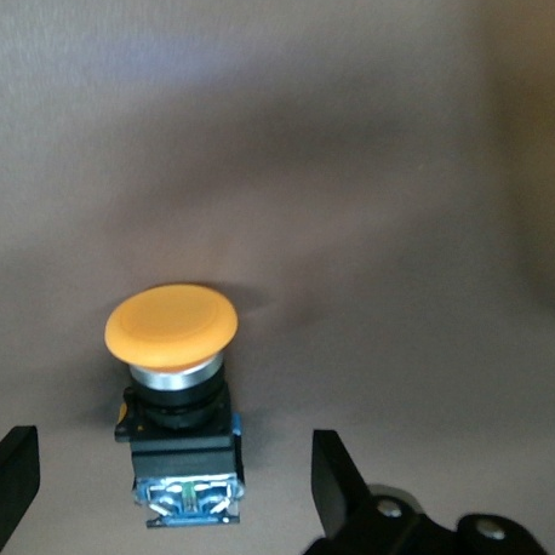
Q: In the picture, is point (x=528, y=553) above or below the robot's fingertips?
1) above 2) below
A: 2)
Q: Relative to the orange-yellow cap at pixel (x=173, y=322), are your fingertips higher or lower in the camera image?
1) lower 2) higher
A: 1)
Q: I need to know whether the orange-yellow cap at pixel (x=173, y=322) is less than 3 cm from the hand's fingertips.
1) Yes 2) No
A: 2)
